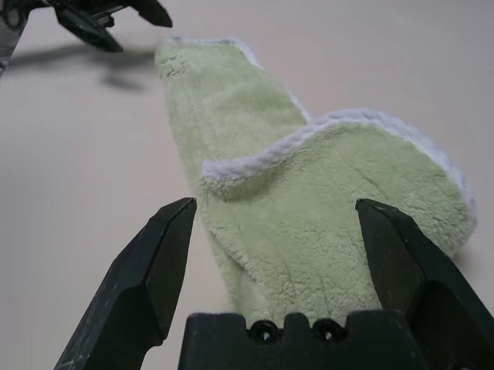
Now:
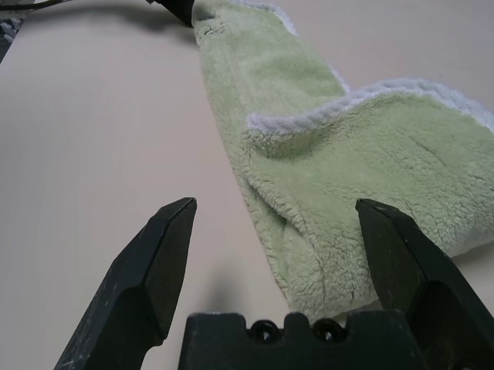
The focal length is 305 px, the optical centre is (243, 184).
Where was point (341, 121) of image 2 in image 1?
[294, 156]
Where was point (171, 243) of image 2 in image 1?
on the gripper
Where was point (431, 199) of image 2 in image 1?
hidden
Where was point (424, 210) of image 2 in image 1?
hidden
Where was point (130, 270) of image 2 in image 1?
on the gripper
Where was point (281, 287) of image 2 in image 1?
hidden
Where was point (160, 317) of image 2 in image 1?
on the gripper
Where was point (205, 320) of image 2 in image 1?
on the gripper
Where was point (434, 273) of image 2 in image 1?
on the gripper
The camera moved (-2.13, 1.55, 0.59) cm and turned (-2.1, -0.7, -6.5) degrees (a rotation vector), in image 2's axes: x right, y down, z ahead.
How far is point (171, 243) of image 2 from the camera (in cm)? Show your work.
Same point in image 1: it moves with the camera, so can't triangulate
Depth ~ 9.9 cm
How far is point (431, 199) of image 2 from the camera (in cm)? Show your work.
Same point in image 1: hidden, so can't triangulate
Depth ~ 13.4 cm
